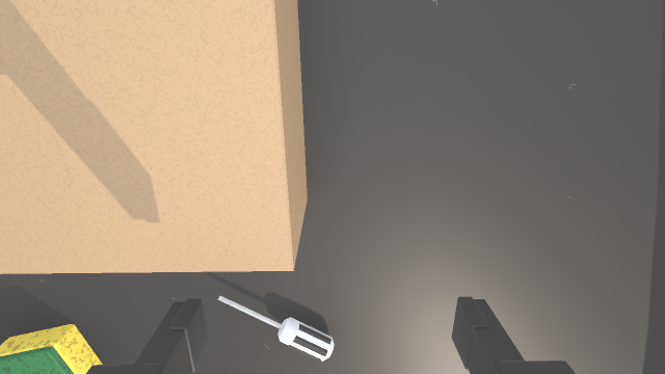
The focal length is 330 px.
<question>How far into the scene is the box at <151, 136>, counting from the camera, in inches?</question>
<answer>5.1 inches</answer>
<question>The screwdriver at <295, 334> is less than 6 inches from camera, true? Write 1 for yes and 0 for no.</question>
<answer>0</answer>
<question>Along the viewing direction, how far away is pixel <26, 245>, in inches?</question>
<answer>5.8 inches</answer>
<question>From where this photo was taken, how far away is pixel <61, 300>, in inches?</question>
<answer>10.3 inches</answer>
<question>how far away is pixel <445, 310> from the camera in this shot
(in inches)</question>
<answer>10.4 inches</answer>
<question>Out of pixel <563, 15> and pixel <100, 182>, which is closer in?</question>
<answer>Pixel <100, 182></answer>
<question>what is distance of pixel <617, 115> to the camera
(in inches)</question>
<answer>8.1 inches</answer>
